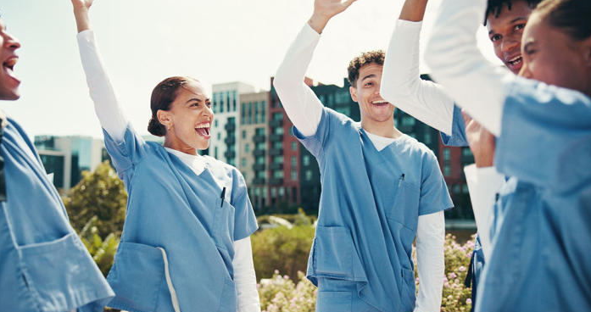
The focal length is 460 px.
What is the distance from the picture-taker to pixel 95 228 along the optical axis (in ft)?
40.7

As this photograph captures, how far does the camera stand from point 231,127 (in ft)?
229

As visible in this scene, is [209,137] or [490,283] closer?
[490,283]

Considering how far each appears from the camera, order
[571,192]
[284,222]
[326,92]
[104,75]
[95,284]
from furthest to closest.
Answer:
[326,92], [284,222], [104,75], [95,284], [571,192]

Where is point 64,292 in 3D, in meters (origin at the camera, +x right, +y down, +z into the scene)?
(-0.72, 0.42, 1.45)

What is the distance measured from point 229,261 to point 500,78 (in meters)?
1.75

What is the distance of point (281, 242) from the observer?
31.9 ft

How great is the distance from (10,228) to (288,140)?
203 ft

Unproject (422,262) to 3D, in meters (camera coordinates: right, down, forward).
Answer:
(0.72, 0.60, 2.62)

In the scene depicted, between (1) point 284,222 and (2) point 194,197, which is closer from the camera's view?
(2) point 194,197

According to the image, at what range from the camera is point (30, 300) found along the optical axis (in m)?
1.37

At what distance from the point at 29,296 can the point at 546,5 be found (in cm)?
165

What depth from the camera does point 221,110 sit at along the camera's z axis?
70.8 metres

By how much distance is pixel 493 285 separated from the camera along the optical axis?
45.5 inches

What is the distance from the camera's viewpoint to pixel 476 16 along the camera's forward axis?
1264 millimetres

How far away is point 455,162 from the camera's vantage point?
5253 cm

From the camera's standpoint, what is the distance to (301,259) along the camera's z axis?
9.36 m

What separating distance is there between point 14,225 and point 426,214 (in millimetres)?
2000

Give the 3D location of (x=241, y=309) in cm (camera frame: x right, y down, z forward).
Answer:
(-30, 86, 259)

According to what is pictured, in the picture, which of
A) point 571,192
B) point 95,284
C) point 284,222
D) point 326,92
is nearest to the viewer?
point 571,192

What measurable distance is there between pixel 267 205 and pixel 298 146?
9.16m

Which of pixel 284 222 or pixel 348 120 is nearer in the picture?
pixel 348 120

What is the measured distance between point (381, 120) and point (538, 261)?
166cm
